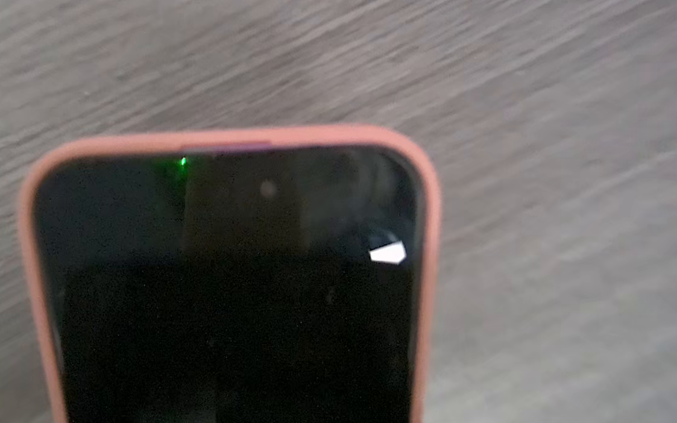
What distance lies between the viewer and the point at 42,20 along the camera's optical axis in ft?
0.32

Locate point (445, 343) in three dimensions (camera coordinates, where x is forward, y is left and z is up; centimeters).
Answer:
(12.4, -2.9, -3.5)

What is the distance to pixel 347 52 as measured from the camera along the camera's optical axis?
11.6 centimetres

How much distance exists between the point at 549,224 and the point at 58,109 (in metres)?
0.14

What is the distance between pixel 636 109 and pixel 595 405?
0.08 meters

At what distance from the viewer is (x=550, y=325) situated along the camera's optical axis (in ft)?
0.43

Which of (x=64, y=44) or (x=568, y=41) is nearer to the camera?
(x=64, y=44)

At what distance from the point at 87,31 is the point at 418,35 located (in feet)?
0.30

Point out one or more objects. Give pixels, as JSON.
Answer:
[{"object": "pink-cased phone", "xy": [230, 340]}]

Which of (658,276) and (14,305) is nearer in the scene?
(14,305)

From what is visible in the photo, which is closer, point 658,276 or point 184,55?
point 184,55

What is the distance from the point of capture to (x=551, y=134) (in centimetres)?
12.9

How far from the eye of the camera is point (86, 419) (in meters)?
0.06

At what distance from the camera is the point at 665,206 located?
0.14 meters

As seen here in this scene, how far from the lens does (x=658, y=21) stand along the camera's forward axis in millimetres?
136

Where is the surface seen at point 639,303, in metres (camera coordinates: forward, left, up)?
(0.135, -0.083, -0.025)

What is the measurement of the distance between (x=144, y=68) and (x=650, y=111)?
143mm

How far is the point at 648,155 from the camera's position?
13.5 centimetres
